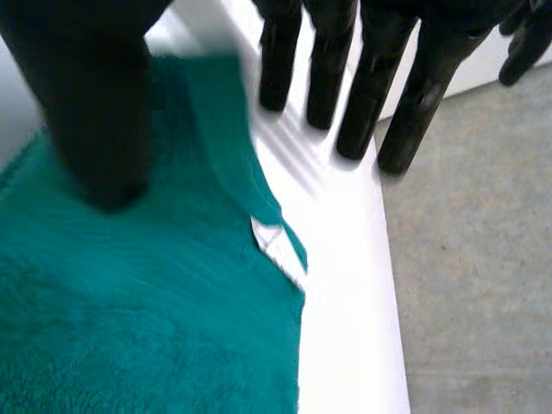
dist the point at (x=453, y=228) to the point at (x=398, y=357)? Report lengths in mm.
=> Just about 265 mm.
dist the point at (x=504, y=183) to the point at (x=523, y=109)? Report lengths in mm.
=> Just about 176 mm.
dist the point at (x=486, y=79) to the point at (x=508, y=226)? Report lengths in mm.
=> Just about 350 mm.
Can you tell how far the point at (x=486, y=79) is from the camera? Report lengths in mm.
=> The depth is 743 mm.
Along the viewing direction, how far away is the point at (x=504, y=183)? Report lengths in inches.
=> 25 in, roughly.
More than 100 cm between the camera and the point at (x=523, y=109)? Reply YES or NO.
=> NO.
